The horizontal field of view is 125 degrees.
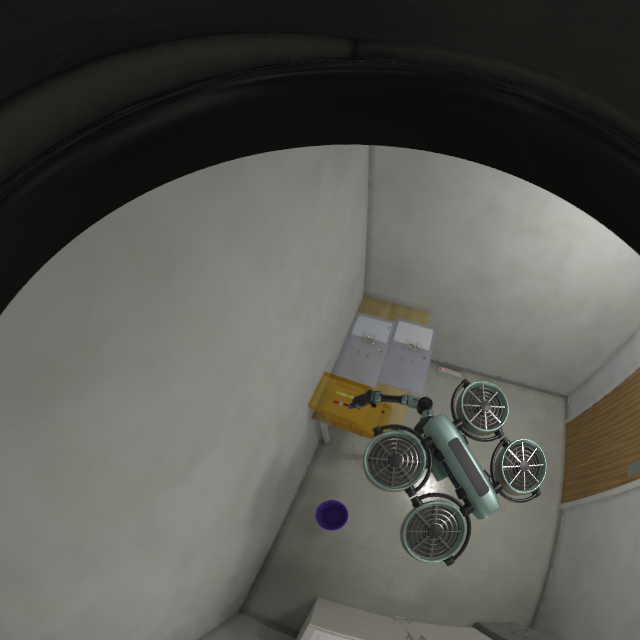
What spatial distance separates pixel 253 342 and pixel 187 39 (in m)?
0.899

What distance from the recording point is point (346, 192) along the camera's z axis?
1428mm

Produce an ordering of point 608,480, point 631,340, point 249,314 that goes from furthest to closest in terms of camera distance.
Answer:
point 631,340, point 608,480, point 249,314

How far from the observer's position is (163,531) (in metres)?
0.621

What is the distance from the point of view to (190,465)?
0.722 meters

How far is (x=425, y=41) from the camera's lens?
90.7 centimetres

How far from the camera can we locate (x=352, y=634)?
3.288 ft

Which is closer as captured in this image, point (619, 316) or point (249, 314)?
point (249, 314)

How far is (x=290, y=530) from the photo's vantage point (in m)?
2.056

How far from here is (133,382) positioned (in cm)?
48.7

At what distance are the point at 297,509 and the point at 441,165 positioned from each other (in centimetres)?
282.1

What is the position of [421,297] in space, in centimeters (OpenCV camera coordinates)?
(86.4, -19.2, 239.6)

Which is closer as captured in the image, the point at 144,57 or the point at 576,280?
the point at 144,57

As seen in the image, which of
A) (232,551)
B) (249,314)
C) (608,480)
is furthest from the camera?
(608,480)

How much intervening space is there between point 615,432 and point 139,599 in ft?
10.604

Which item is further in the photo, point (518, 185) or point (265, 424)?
point (518, 185)

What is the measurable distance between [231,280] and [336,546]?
236.4 centimetres

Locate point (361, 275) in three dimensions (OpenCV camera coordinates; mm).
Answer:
(336, -360, 2345)

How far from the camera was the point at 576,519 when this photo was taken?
1463mm

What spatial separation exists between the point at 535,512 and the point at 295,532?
7.446 feet

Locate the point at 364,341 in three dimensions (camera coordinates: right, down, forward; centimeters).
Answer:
(35.7, 17.2, 233.3)

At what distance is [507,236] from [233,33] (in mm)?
1897

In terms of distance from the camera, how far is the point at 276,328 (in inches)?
42.29
